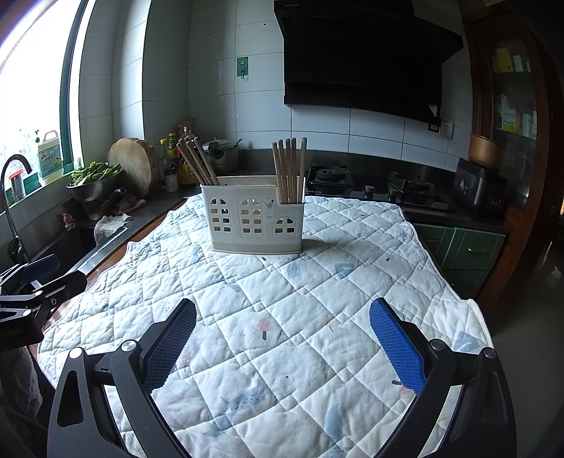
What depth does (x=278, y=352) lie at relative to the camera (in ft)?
0.802

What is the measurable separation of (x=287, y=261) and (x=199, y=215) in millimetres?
343

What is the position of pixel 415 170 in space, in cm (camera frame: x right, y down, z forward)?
(79.6, -41.3, 106.0)

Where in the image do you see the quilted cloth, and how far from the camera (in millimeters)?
(282, 299), 328 millimeters

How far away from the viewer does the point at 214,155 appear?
954 mm

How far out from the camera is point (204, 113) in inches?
44.21

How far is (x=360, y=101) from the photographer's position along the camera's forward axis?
2.984ft

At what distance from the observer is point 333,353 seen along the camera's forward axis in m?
0.240

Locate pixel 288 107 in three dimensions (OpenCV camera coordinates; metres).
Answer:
(0.040, -0.735, 1.050)

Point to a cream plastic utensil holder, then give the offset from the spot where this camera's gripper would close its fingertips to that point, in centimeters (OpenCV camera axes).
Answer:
[254,218], offset (-5.0, -7.5, 26.9)

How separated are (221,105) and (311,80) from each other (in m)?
0.554

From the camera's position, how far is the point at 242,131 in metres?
1.157

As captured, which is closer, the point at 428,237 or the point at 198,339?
the point at 198,339

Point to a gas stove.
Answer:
(374,187)

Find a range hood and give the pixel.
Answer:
[360, 56]

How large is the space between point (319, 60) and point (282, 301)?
44.64 inches

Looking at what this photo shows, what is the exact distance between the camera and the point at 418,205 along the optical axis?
763 millimetres

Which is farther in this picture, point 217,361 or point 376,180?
point 376,180

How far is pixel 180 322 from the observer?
0.289 ft

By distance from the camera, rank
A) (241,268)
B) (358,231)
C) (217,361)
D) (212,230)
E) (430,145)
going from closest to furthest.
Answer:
(217,361), (241,268), (212,230), (358,231), (430,145)

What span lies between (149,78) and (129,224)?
76.2 centimetres

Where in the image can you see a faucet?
[5,202]
